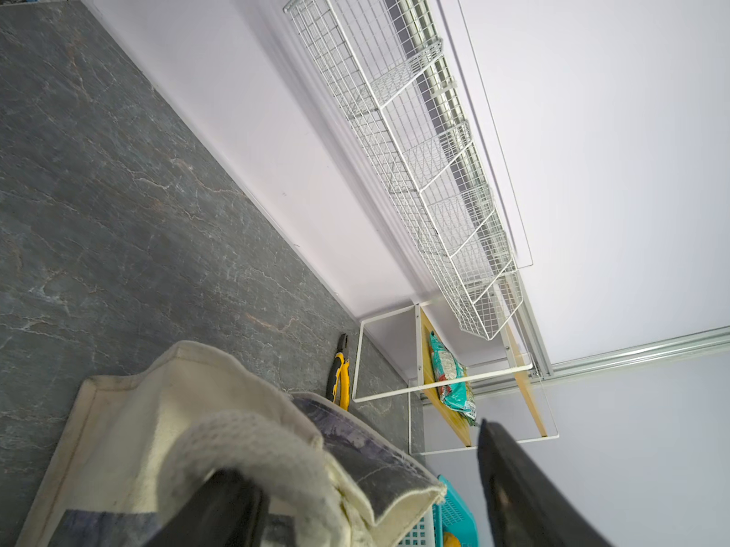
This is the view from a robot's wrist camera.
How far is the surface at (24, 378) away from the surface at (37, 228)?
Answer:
It comes to 13.0 centimeters.
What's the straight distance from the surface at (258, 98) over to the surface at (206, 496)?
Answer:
About 55.0 centimeters, straight-line.
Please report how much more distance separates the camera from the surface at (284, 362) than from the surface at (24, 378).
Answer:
Something like 26.3 centimeters.
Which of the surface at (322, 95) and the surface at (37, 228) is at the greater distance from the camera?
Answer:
Probably the surface at (322, 95).
